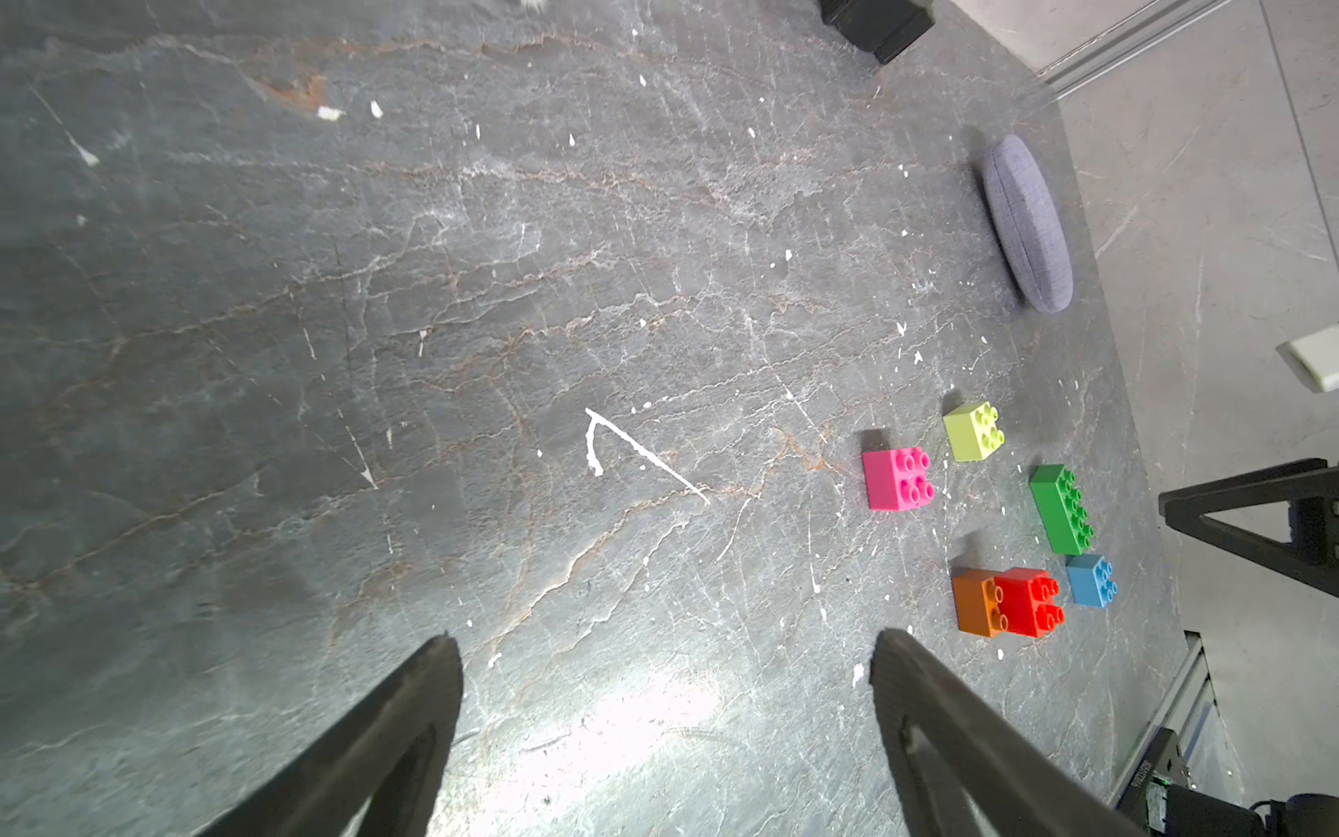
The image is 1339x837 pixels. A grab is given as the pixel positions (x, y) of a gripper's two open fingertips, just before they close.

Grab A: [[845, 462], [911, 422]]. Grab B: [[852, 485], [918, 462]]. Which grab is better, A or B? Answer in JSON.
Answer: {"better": "B", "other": "slips"}

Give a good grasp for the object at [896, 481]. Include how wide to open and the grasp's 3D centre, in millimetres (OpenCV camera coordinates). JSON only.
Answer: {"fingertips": [[875, 547], [892, 413]], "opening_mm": 80, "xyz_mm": [128, 42, 278]}

